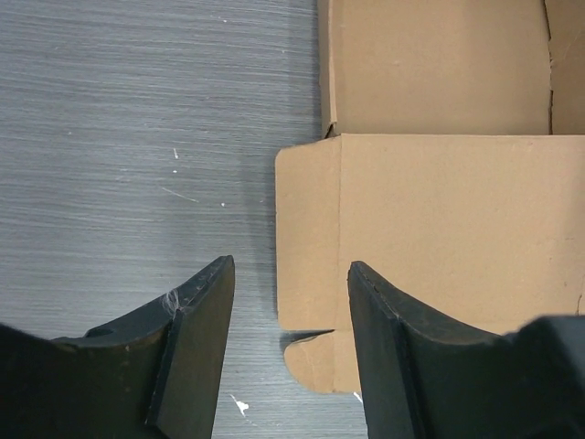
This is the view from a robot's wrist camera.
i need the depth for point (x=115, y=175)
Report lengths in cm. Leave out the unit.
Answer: 34
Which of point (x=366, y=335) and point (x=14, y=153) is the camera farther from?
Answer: point (x=14, y=153)
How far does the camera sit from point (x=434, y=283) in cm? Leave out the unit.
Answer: 33
